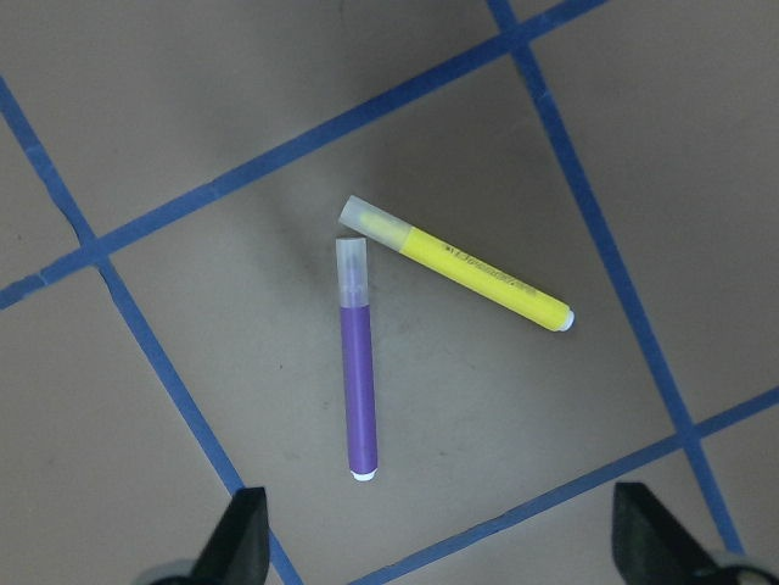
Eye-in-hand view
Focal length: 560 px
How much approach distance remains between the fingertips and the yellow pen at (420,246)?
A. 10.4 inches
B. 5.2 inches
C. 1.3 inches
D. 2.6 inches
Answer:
B. 5.2 inches
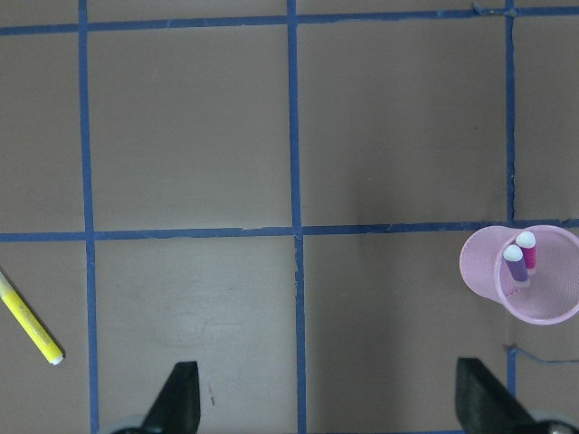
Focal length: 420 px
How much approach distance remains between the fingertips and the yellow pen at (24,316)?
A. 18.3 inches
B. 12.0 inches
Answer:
B. 12.0 inches
